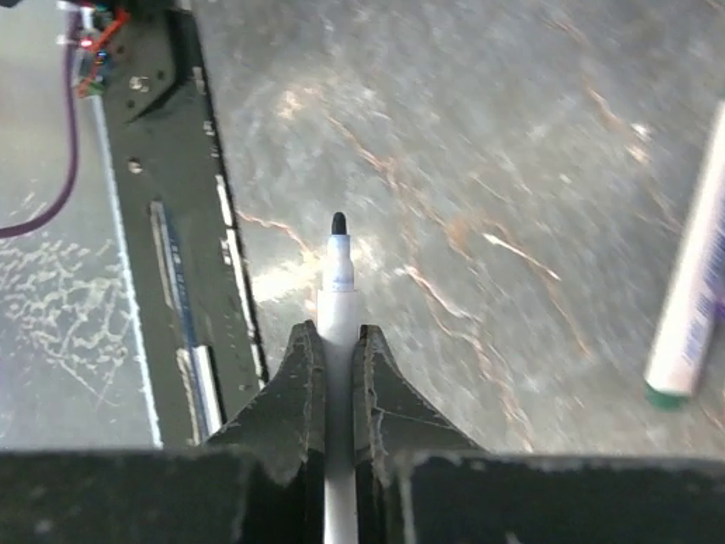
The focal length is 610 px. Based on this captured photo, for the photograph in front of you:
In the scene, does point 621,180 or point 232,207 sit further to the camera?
point 232,207

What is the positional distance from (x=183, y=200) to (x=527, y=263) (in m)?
0.229

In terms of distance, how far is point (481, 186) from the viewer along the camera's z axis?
23.7cm

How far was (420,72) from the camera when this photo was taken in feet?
0.829

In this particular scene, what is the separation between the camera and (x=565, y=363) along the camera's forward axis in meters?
0.218

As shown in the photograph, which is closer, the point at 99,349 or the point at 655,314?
the point at 655,314

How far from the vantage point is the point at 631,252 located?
7.91 inches

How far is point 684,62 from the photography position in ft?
0.615

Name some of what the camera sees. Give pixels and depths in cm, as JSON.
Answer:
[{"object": "white pen", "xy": [337, 298], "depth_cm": 12.6}]

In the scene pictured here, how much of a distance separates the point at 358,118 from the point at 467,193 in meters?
0.068

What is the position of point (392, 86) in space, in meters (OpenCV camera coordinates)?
(0.013, -0.080, 0.263)

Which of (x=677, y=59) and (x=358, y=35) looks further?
(x=358, y=35)

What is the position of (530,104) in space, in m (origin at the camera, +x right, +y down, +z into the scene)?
(0.061, -0.061, 0.222)

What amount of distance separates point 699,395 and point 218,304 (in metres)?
0.252

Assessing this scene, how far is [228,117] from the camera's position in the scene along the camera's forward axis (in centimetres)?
34.2

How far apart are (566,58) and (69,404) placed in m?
0.460

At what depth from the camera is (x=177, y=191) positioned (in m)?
0.375

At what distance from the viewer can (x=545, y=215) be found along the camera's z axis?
0.220 m
